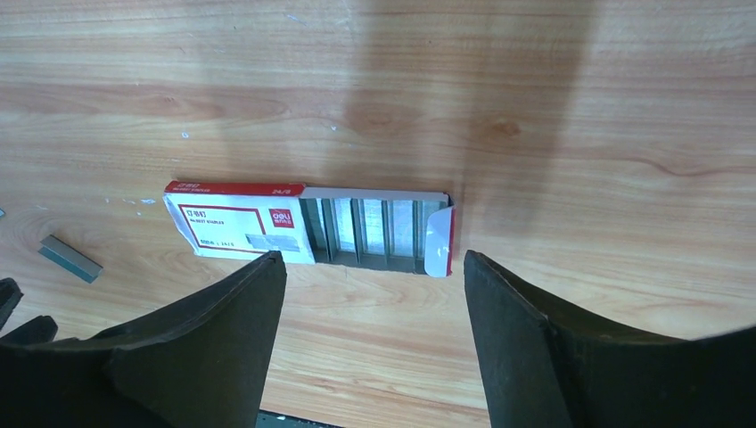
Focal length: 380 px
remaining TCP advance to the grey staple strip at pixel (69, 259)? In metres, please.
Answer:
0.045m
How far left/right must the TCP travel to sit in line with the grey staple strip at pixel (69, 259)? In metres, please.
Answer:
0.182m to the left
